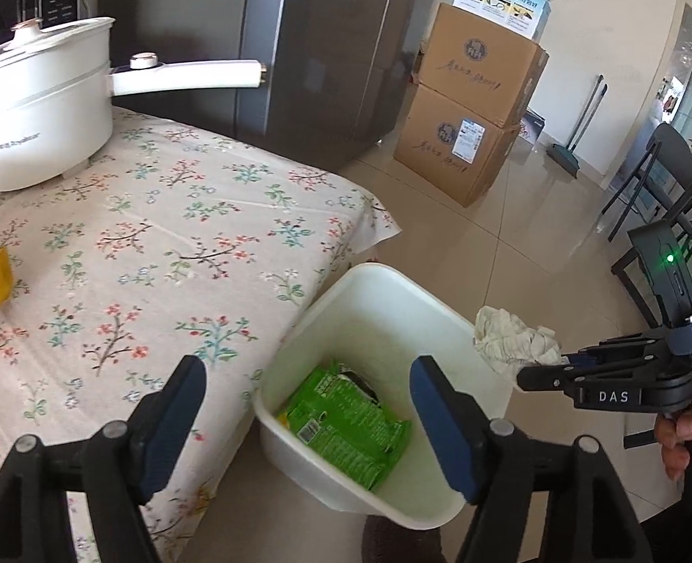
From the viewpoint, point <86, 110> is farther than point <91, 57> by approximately 3.6 cm.
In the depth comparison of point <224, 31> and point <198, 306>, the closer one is point <198, 306>.
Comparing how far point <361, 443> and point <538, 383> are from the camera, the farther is point <361, 443>.
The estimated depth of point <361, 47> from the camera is 63.8 cm.
